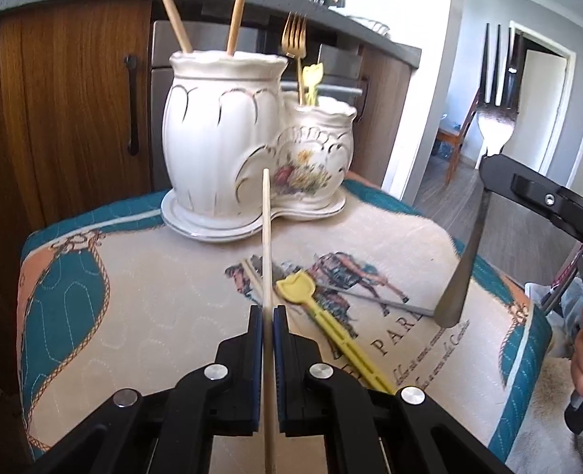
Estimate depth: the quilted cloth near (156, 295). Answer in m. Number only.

0.18

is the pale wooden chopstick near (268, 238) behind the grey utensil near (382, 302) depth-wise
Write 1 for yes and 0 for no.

0

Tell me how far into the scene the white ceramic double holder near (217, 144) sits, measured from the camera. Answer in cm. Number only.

17

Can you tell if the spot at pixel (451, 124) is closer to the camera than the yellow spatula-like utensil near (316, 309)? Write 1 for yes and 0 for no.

0

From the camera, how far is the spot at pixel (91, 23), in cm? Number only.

22

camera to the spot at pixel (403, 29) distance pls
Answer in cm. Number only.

89

